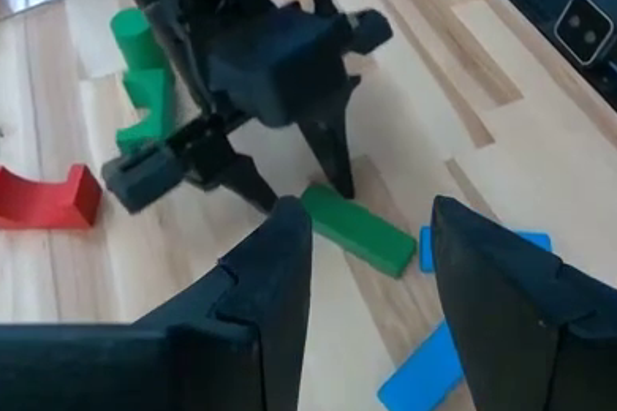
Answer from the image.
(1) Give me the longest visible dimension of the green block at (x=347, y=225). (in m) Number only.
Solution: 0.075
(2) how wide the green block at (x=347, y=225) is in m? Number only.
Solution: 0.027
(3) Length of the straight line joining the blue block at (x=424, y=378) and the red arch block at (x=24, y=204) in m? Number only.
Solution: 0.256
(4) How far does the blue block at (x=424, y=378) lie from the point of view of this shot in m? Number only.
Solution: 0.256
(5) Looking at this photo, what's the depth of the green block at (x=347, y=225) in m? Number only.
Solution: 0.306
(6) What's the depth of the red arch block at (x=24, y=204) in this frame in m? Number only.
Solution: 0.315
